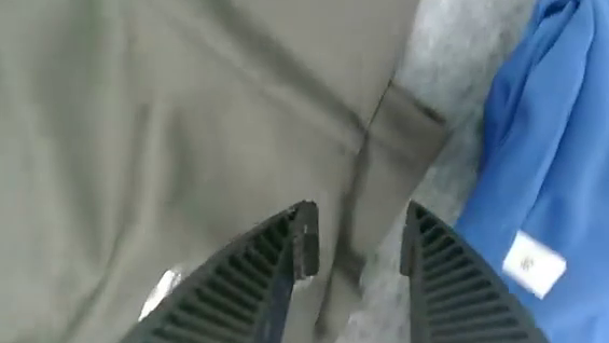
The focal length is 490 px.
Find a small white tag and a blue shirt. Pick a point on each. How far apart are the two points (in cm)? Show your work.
Small white tag: pixel (531, 263), depth ≈ 16.0 cm
Blue shirt: pixel (582, 148), depth ≈ 15.1 cm
Difference in the image plane ≈ 4.0 cm
Depth difference = 16.0 - 15.1 = 0.9 cm
Straight-line distance = √(difference in the image plane² + depth difference²) = √(4.0² + 0.9²) = 4.1 cm
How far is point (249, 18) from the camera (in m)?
0.164
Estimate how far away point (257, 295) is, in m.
0.097
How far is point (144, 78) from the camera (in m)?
0.165
